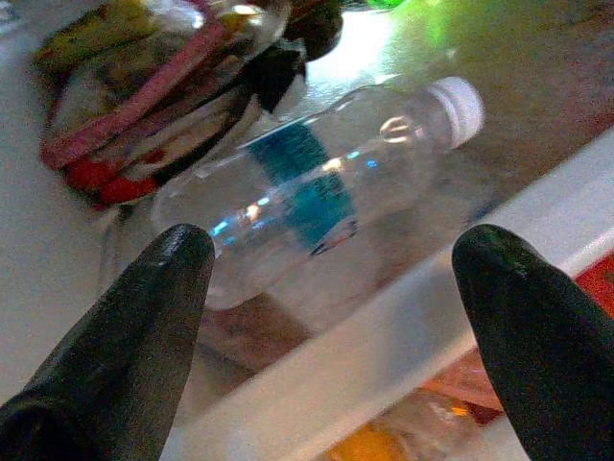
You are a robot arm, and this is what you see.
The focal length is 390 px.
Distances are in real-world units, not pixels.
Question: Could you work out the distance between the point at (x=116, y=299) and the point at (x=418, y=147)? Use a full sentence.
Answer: The point at (x=418, y=147) lies at a distance from the point at (x=116, y=299) of about 126 millimeters.

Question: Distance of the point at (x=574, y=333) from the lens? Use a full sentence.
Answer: Relative to the camera, the point at (x=574, y=333) sits at a depth of 62 millimeters.

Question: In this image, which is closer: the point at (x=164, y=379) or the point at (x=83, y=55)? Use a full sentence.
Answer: Comparing the point at (x=164, y=379) and the point at (x=83, y=55), the smaller distance from the camera belongs to the point at (x=164, y=379).

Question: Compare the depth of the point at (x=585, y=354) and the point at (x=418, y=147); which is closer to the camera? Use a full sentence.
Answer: For the point at (x=585, y=354) versus the point at (x=418, y=147), closer to the camera is the point at (x=585, y=354).

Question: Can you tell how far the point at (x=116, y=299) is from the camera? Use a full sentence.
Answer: The camera depth at the point at (x=116, y=299) is 69 millimeters.

